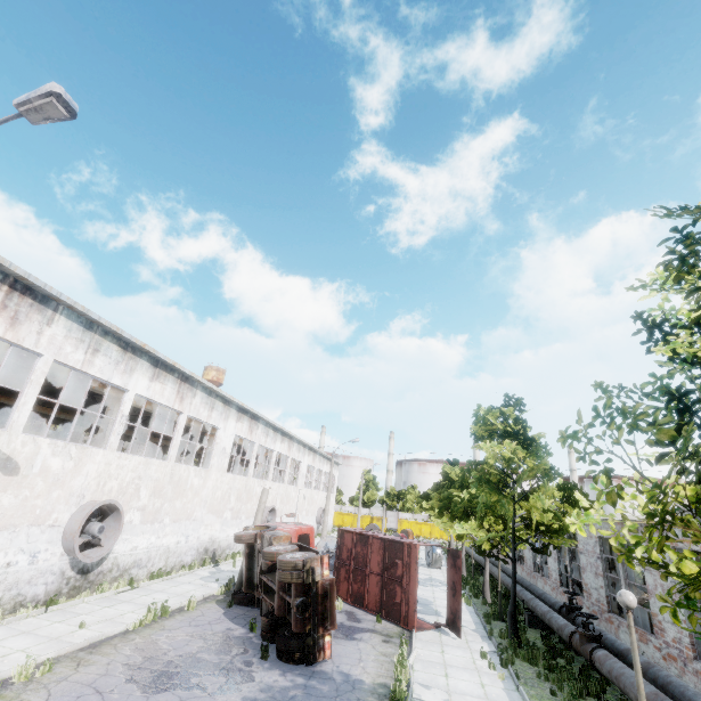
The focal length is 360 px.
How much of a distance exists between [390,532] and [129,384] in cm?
6093

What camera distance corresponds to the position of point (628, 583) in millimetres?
15137

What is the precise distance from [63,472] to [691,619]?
17.0m

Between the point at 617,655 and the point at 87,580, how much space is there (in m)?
18.9

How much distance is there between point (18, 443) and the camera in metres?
11.7

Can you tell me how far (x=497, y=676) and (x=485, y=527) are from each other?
5273 millimetres

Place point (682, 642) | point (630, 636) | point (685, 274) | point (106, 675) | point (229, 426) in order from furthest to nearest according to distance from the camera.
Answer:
point (229, 426) → point (682, 642) → point (106, 675) → point (630, 636) → point (685, 274)

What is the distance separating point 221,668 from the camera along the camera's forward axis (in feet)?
31.8

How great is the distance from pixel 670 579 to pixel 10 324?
23.3 m

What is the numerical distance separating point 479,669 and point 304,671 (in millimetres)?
5729

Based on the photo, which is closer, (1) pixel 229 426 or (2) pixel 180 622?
(2) pixel 180 622

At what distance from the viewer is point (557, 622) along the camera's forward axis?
1347 centimetres

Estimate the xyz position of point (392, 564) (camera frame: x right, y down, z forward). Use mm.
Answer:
(1863, 9512, 16038)

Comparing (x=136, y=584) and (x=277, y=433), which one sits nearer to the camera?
(x=136, y=584)

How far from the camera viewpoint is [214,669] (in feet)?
31.5

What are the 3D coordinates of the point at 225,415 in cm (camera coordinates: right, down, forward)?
(-828, 435, 2400)

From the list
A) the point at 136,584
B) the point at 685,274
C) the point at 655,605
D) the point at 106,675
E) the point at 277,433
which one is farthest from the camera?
the point at 277,433

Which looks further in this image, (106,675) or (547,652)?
(547,652)

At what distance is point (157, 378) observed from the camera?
17847 millimetres

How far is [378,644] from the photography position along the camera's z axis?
1268 cm

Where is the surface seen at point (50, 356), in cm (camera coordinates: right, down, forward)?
(-1048, 23, 1270)

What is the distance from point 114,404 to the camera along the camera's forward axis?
18960 mm

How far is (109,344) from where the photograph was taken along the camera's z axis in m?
15.1
